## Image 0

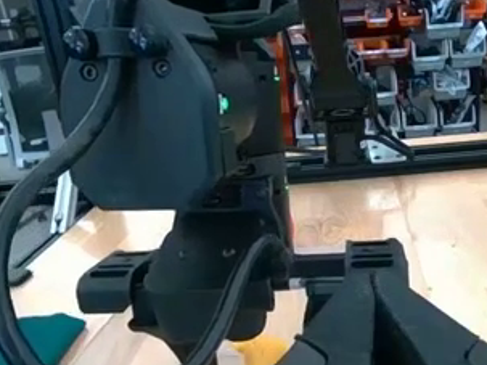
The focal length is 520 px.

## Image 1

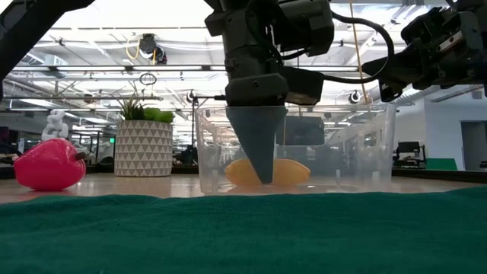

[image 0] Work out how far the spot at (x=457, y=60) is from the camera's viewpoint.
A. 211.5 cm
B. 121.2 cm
A
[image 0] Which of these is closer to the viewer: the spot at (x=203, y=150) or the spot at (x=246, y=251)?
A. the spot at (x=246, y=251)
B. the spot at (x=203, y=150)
B
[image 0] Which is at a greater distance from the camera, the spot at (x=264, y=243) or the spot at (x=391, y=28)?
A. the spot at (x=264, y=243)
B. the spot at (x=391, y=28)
B
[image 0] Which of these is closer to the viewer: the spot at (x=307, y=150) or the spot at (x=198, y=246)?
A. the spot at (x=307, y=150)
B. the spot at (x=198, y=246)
B
